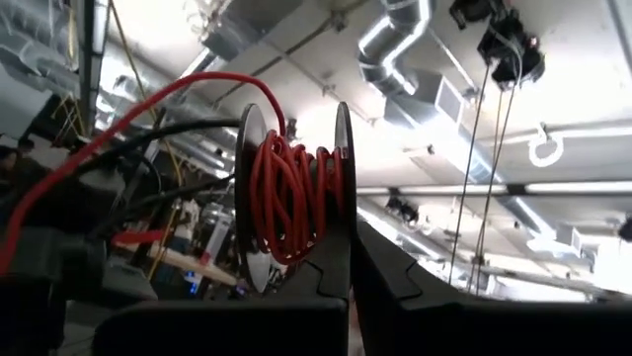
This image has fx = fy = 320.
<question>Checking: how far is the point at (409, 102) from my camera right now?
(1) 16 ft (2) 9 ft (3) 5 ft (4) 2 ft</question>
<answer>2</answer>
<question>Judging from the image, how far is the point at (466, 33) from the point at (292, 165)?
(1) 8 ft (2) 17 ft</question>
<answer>1</answer>
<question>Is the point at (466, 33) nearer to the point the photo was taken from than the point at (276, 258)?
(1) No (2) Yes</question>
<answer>1</answer>
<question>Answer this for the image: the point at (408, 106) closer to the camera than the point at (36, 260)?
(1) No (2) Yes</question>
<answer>1</answer>
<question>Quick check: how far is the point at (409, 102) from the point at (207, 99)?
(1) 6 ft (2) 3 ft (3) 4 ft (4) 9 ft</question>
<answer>4</answer>
